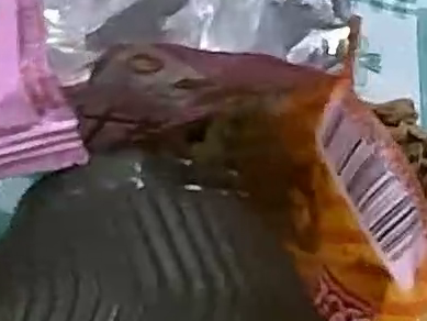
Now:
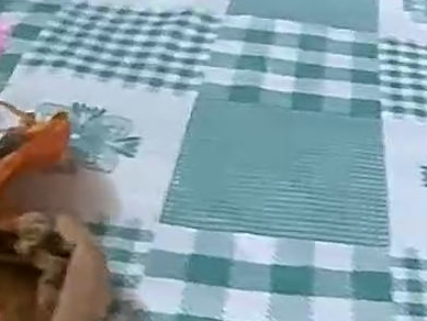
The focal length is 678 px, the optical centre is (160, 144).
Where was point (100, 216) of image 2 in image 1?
hidden
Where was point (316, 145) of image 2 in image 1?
out of view
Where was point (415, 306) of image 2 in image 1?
out of view
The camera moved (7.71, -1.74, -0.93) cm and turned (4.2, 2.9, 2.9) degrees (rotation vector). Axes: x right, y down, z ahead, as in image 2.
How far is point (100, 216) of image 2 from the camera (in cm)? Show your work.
In image 1: hidden, so can't triangulate
Depth by eye ≈ 22.8 cm
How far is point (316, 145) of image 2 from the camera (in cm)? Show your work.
In image 1: out of view, so can't triangulate
Depth by eye ≈ 26.4 cm
